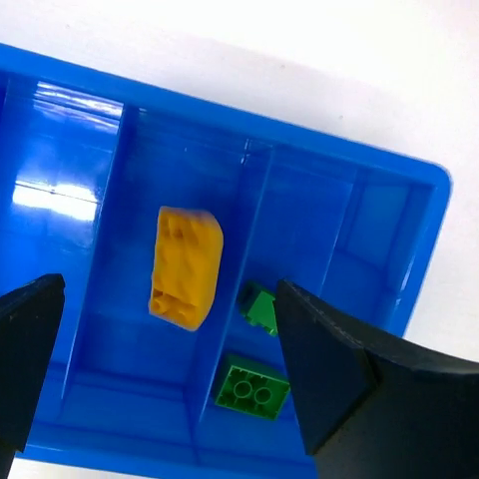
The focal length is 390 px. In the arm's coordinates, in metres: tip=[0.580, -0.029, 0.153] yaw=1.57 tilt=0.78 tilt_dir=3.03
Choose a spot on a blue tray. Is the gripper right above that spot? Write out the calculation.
Blue tray: pixel (17, 165)
Spot straight below the gripper: (157, 255)
Offset right in the picture ≈ -0.090 m
Offset up in the picture ≈ 0.056 m
Picture right, in the arm's axes = (cos(yaw), sin(yaw)) = (cos(1.57), sin(1.57)) = (0.001, 1.000)
Picture up, in the arm's axes = (-sin(yaw), cos(yaw)) = (-1.000, 0.001)
Move = offset right × picture right + offset up × picture up = -0.090 × (0.001, 1.000) + 0.056 × (-1.000, 0.001) = (-0.056, -0.090) m
New position = tip + move = (0.580, -0.029) + (-0.056, -0.090) = (0.524, -0.119) m
Length of the move = √((-0.056)² + (-0.090)²) = 0.106 m
Lined up (within 0.02 m)? 0.106 ≥ 0.02, so no
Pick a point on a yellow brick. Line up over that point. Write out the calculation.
Yellow brick: pixel (188, 251)
Spot straight below the gripper: (157, 255)
Offset right in the picture ≈ 0.017 m
Offset up in the picture ≈ 0.004 m
Picture right, in the arm's axes = (cos(yaw), sin(yaw)) = (cos(1.57), sin(1.57)) = (0.001, 1.000)
Picture up, in the arm's axes = (-sin(yaw), cos(yaw)) = (-1.000, 0.001)
Move = offset right × picture right + offset up × picture up = 0.017 × (0.001, 1.000) + 0.004 × (-1.000, 0.001) = (-0.004, 0.017) m
New position = tip + move = (0.580, -0.029) + (-0.004, 0.017) = (0.576, -0.012) m
Length of the move = √((-0.004)² + 0.017²) = 0.017 m
Lined up before the move (within 0.02 m)? 0.017 < 0.02, so yes
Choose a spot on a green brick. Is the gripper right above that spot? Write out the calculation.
Green brick: pixel (247, 386)
Spot straight below the gripper: (157, 255)
Offset right in the picture ≈ 0.065 m
Offset up in the picture ≈ -0.096 m
Picture right, in the arm's axes = (cos(yaw), sin(yaw)) = (cos(1.57), sin(1.57)) = (0.001, 1.000)
Picture up, in the arm's axes = (-sin(yaw), cos(yaw)) = (-1.000, 0.001)
Move = offset right × picture right + offset up × picture up = 0.065 × (0.001, 1.000) + (-0.096) × (-1.000, 0.001) = (0.096, 0.065) m
New position = tip + move = (0.580, -0.029) + (0.096, 0.065) = (0.676, 0.036) m
Length of the move = √(0.096² + 0.065²) = 0.116 m
Lined up (within 0.02 m)? 0.116 ≥ 0.02, so no
